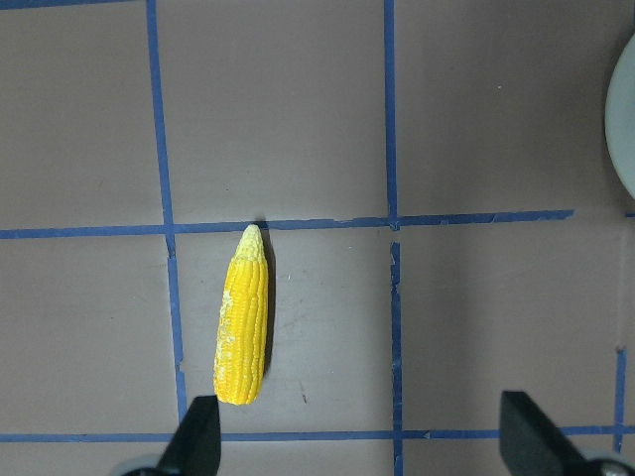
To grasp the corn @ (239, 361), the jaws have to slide left.
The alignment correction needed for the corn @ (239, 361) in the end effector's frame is 0.095 m left and 0.097 m down.
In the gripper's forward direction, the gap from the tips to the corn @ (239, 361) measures 0.288 m.
